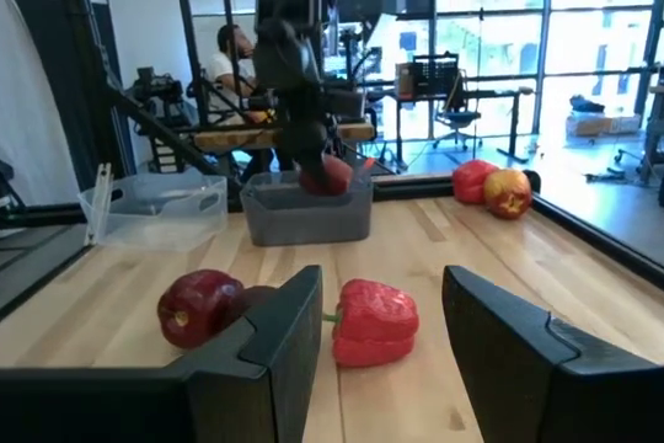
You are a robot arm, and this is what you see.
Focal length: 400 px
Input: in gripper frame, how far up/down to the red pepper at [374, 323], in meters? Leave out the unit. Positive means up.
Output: -0.138
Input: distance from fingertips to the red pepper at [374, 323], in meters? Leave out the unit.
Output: 0.231
